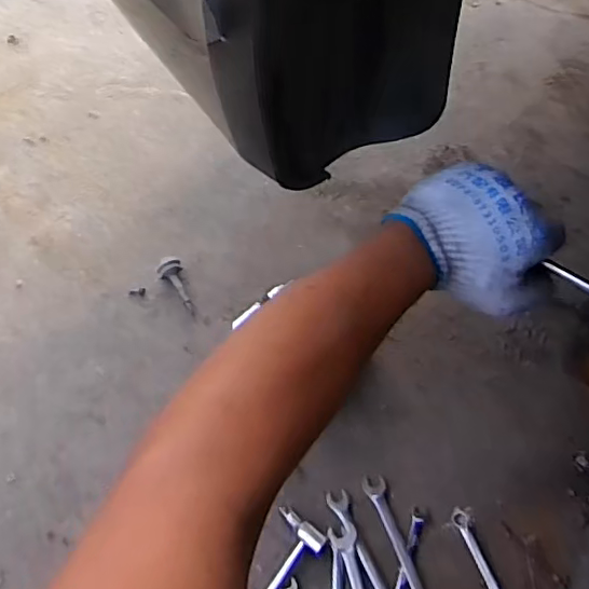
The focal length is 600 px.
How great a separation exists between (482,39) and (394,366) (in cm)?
112.1

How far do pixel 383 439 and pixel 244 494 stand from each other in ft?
2.172

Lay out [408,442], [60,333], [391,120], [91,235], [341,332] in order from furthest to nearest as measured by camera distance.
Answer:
[91,235] → [60,333] → [408,442] → [391,120] → [341,332]

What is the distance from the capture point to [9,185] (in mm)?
1286

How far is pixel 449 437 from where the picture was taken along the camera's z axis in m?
0.944

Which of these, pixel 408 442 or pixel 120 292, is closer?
pixel 408 442

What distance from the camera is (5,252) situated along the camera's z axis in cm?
114.9

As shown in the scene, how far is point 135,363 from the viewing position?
0.998m

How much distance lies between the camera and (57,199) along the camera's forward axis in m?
1.245

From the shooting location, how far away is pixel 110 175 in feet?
4.203

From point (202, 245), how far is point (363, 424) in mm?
444

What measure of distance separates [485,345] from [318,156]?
1.867ft

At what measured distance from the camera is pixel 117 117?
4.611ft

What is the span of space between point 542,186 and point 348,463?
706 mm

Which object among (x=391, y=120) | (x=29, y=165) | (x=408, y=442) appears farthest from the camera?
(x=29, y=165)

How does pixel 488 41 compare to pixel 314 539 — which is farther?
pixel 488 41

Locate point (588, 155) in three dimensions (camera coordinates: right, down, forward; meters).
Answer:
(0.599, -0.291, 1.257)

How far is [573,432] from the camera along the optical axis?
944 mm

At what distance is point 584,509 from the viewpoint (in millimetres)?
886

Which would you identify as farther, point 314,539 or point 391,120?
point 314,539

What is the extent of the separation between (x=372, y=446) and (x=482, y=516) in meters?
0.165

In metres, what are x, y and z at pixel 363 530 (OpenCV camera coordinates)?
(0.088, 0.308, 0.871)

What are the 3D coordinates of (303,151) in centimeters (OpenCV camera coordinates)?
(0.8, -13.0, 53.0)
